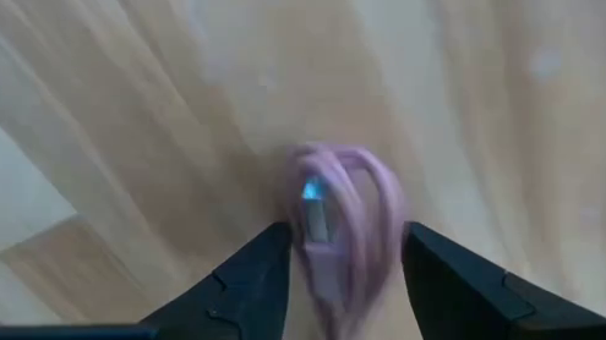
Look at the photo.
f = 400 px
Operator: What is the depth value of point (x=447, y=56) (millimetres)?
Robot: 96 millimetres.
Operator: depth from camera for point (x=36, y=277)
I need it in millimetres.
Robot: 125 millimetres.
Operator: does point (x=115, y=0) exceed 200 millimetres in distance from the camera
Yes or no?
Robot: No.
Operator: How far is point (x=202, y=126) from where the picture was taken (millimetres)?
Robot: 104 millimetres.
